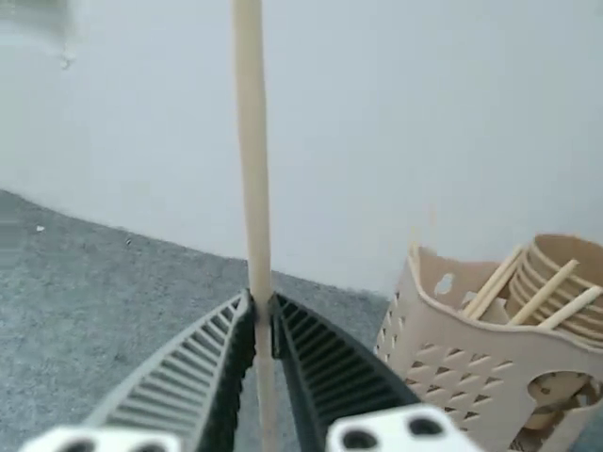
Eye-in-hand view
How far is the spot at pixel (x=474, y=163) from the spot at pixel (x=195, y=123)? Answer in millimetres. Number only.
323

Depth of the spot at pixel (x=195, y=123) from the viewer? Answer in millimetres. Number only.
514

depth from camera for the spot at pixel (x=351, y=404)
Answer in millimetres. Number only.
85

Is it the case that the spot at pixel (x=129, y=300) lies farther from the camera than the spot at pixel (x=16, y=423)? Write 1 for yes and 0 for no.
1

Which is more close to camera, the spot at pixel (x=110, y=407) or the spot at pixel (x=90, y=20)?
spot at pixel (x=110, y=407)

